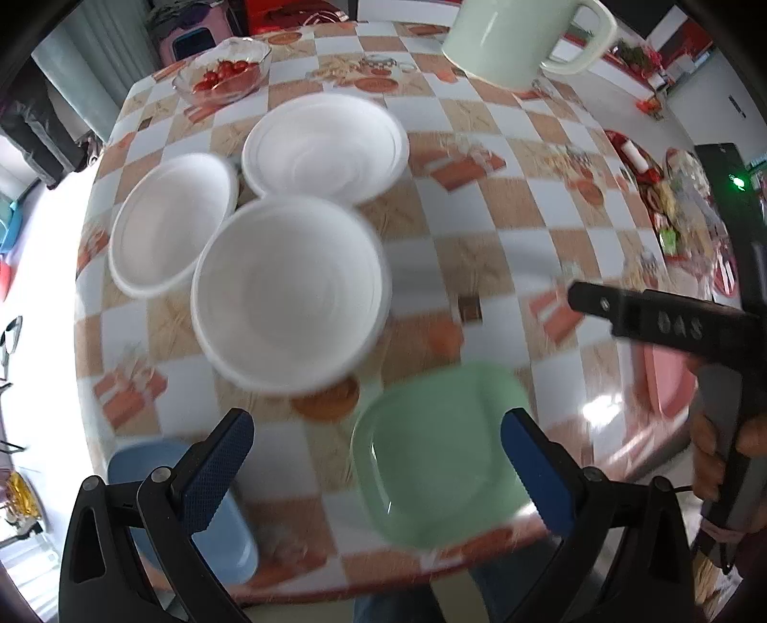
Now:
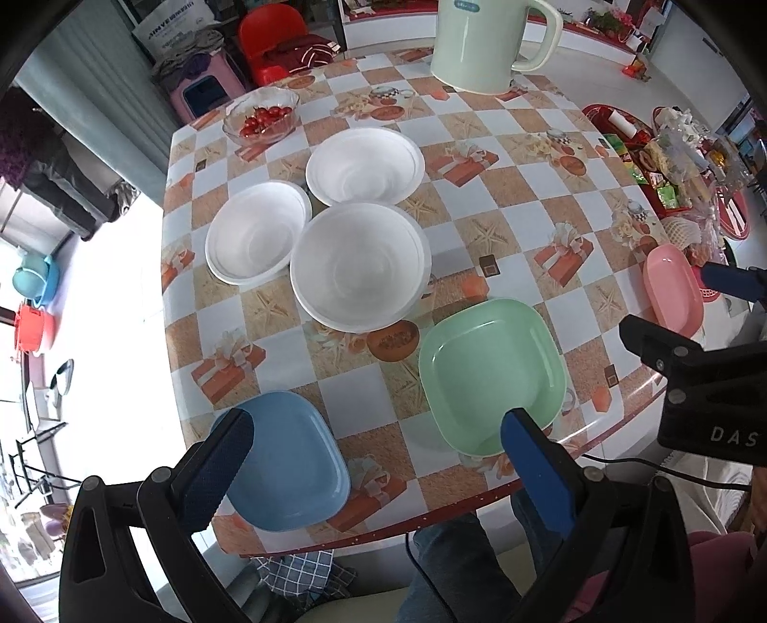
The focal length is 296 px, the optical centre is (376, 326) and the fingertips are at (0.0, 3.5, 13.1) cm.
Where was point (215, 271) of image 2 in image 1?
[114, 268]
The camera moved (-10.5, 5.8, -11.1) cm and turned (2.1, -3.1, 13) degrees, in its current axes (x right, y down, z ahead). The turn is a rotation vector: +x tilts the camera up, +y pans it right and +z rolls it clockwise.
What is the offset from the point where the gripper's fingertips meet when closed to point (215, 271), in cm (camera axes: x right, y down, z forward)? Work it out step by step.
In image 1: (114, 268)
Lens distortion: too large to triangulate
Estimated depth ≈ 26.8 cm
Right of the camera ≈ -16.6 cm
Down from the camera ≈ -5.7 cm
Offset = (right, down, depth) − fingertips = (-16.6, -5.7, 26.8) − (0.0, 3.5, 13.1) = (-16.6, -9.2, 13.7) cm
Between the fingers? no
